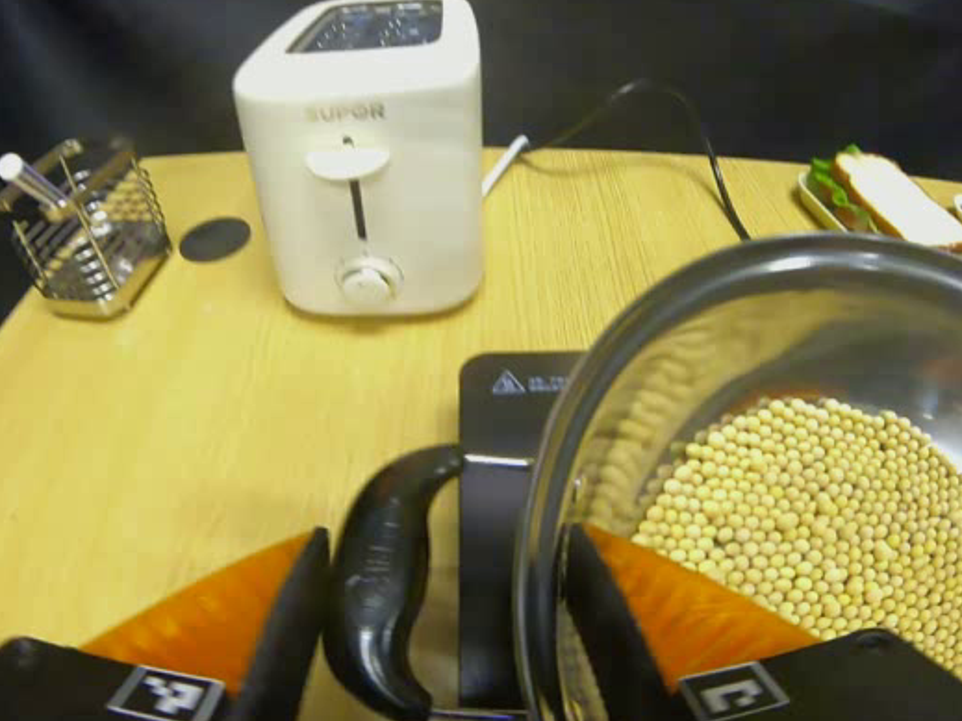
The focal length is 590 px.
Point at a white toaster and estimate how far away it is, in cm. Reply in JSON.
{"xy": [360, 78], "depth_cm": 23.2}
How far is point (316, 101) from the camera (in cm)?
23.2
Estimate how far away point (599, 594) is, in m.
0.104
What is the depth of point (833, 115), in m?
0.522
